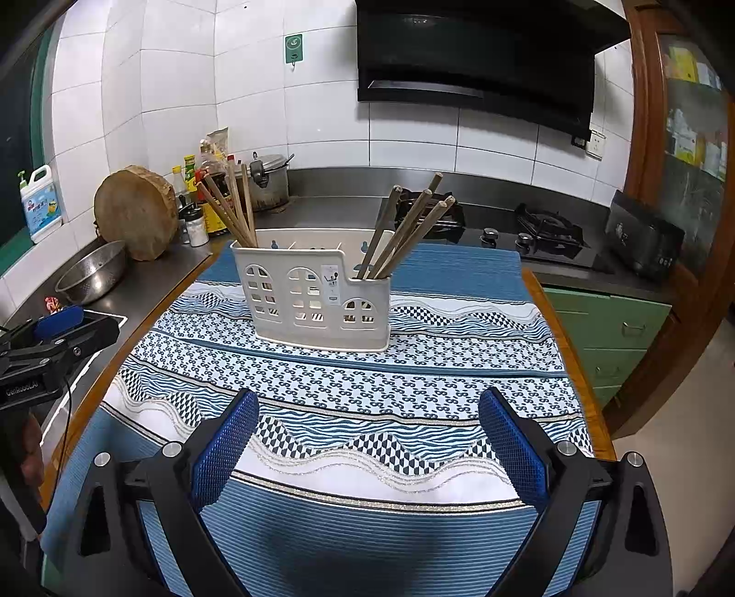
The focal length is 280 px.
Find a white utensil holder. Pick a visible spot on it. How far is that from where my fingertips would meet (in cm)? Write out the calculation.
Where the fingertips would meet: pixel (369, 390), depth: about 12.9 cm
White utensil holder: pixel (307, 299), depth: about 32.4 cm
Ahead = object depth - fingertip depth = 32.4 - 12.9 = 19.5 cm
Right of the fingertips: about -7.0 cm
Down from the fingertips: about -5.1 cm
Distance = sqrt(ahead^2 + right^2 + down^2) = sqrt(19.5^2 + (-7.0)^2 + (-5.1)^2) = 21.3 cm
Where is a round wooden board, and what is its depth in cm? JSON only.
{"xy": [136, 210], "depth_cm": 56.2}
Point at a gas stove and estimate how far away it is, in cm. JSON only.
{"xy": [539, 235], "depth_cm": 73.8}
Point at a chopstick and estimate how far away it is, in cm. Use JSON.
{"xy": [442, 206], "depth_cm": 20.4}
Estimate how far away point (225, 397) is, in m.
0.31
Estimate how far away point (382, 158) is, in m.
0.95
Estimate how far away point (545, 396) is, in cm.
29.6
